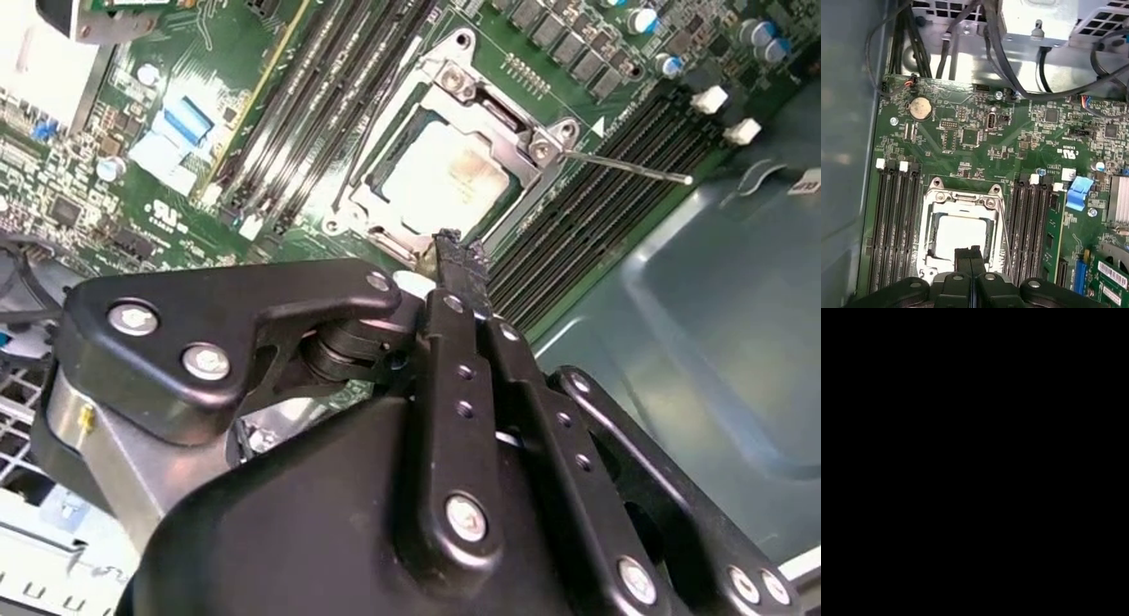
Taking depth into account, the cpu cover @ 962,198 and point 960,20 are 6.5 inches apart.
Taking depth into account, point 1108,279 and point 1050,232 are 2.1 inches apart.
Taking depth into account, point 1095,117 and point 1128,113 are 1.2 inches apart.
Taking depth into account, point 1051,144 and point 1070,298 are 6.5 inches apart.
